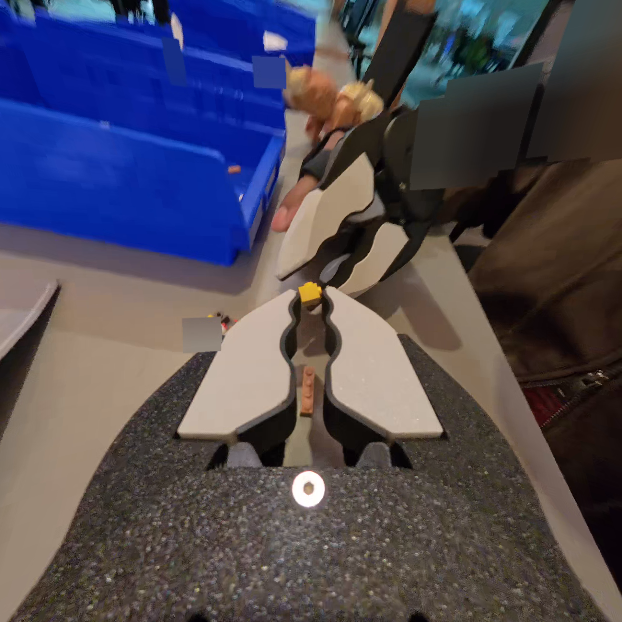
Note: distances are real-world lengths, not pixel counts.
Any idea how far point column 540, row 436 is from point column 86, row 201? 380 millimeters
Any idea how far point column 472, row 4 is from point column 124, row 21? 5768 millimeters
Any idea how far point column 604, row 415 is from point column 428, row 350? 129 millimeters
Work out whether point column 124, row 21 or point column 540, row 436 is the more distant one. Point column 124, row 21
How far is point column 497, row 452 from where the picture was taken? 59 millimeters
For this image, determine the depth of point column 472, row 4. 3773 millimeters
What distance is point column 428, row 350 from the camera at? 225 millimeters
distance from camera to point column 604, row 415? 194 millimeters
